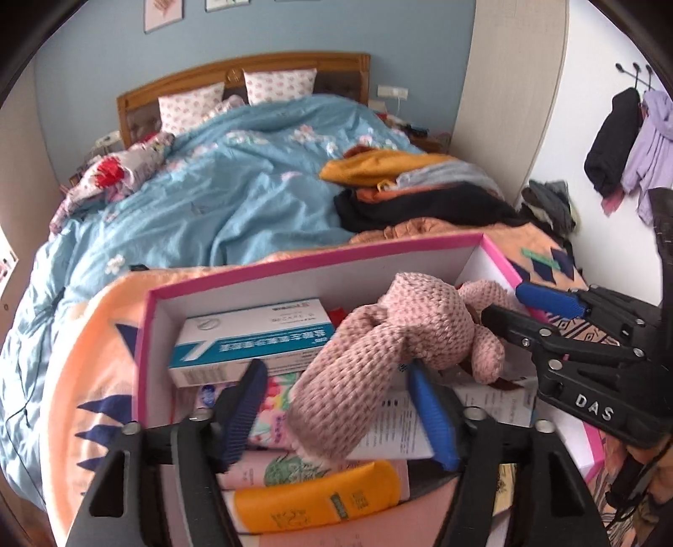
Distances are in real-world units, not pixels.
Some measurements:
How much is the distance from the spot at (484, 380) to the spot at (340, 127)? Round it.

~130 cm

How much is the distance from the spot at (357, 237) to the spot at (218, 438)? Round it.

~42 cm

How much is the distance from the spot at (234, 432) to the spot at (367, 357)? Round it.

~6 cm

Depth reading at the spot at (367, 357)? Round it.

~11 cm

Compute the depth of the spot at (234, 432) in camera coordinates. Round it.

~7 cm

